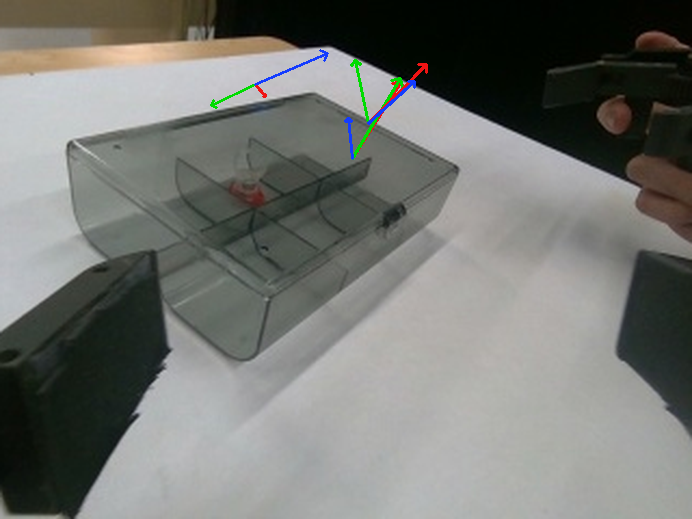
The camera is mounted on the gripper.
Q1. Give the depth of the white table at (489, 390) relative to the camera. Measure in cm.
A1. approx. 22.4 cm

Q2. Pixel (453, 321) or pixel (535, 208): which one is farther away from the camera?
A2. pixel (535, 208)

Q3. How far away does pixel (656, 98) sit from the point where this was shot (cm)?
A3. approx. 29.9 cm

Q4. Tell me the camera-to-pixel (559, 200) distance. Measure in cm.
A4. approx. 42.7 cm

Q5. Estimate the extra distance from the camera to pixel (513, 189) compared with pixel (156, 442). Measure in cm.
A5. approx. 25.6 cm

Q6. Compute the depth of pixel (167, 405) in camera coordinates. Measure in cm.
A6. approx. 17.5 cm

